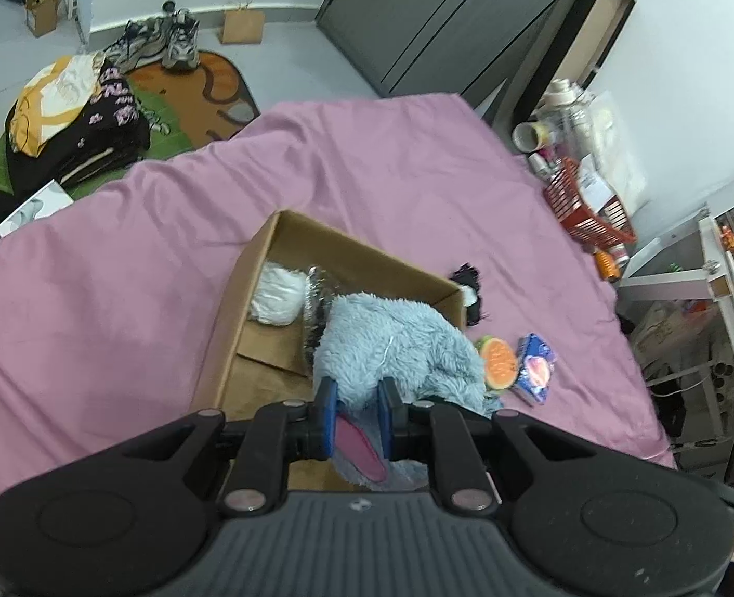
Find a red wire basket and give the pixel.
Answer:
(587, 207)

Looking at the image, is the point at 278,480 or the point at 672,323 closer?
the point at 278,480

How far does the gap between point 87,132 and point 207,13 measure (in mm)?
707

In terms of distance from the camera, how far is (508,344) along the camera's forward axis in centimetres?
42.6

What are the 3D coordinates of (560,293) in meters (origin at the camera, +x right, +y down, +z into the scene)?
(0.282, -0.006, 0.515)

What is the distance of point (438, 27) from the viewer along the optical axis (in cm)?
101.4

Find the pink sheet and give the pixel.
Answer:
(103,312)

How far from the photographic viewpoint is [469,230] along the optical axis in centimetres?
46.1

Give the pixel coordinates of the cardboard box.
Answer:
[254,280]

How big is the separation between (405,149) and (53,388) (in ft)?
1.477

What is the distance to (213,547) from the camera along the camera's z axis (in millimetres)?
46

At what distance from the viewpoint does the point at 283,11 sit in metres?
1.153

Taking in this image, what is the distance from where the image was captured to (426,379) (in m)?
0.162

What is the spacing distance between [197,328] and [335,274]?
0.115 metres

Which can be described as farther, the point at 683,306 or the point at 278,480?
the point at 683,306

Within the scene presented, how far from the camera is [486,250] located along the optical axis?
1.523 feet

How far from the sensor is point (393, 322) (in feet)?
0.553

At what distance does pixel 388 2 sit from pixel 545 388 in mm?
1327

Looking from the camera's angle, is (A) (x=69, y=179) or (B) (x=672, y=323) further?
(B) (x=672, y=323)

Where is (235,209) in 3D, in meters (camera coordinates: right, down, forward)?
(-0.114, -0.077, 0.318)
